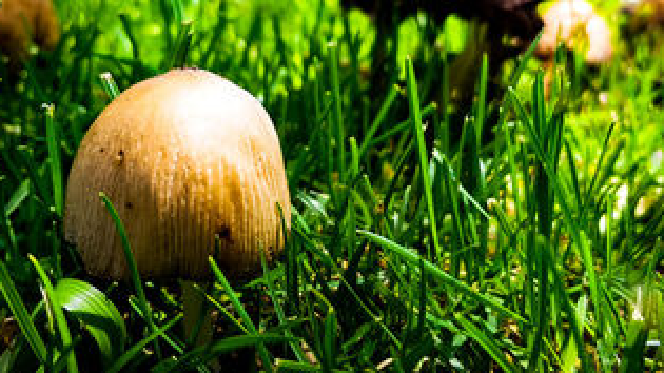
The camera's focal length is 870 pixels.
the mushroom cap at pixel x=180, y=180 aperture needed = 3.4 centimeters
distance from camera to the mushroom cap at pixel x=180, y=180 = 14.4 centimeters
